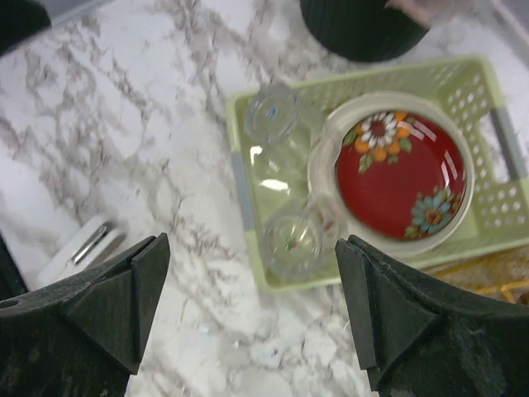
> gap between jaw tips and the red plate at (401, 169) (centimeters)? Return JSON.
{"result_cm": 30.7}
> How far does the hand need to go straight ahead to be even with the pale green perforated tray at (459, 84) (centimeters)? Return JSON.
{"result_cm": 27.3}
> How far sideways must you move the gripper to be aligned with the pale green perforated tray at (459, 84) (centimeters)? Return JSON. Count right as positive.
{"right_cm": 24.0}
